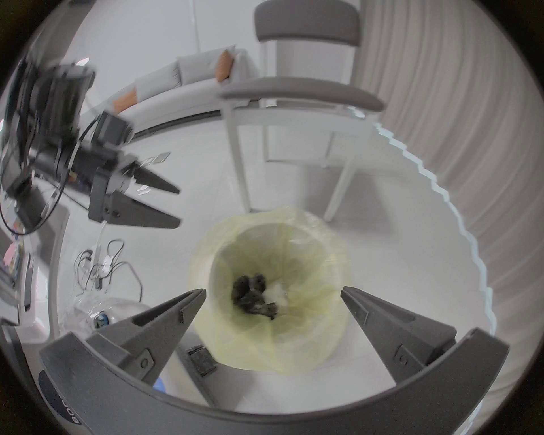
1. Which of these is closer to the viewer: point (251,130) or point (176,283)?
point (176,283)
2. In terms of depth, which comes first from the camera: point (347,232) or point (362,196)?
point (347,232)
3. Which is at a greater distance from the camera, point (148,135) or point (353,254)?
point (148,135)
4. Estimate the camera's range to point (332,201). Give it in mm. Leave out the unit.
498
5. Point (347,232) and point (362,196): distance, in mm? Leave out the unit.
248
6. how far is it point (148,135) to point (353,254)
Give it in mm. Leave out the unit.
2348
